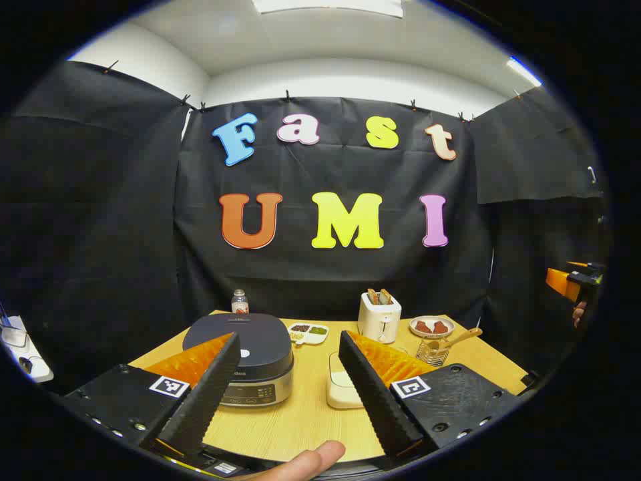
Q1. Depth of pixel x=157, y=318 from the viewer?
A1. Around 73.9 centimetres

Q2. Depth of pixel x=246, y=128 from the viewer?
A2. Around 96.0 centimetres

Q3. Depth of pixel x=438, y=144 from the viewer?
A3. Around 100.0 centimetres

